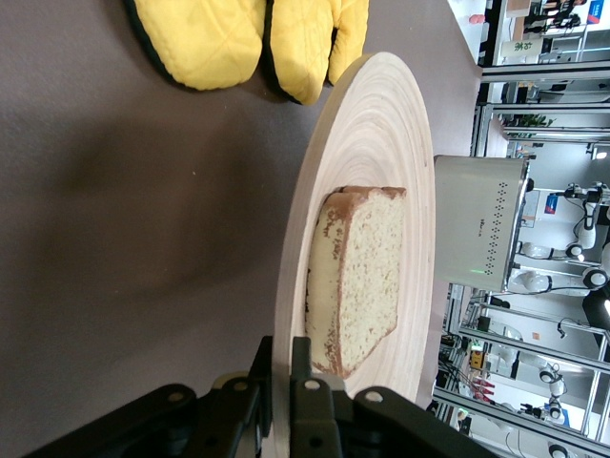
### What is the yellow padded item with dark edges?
It looks like a padded glove or oven mitt.

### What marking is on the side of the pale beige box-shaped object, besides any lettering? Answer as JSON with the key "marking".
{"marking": "small dark dots"}

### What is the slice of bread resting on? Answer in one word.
Plate

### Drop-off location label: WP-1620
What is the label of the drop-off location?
WP-1620

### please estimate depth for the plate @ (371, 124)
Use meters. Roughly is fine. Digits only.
0.22

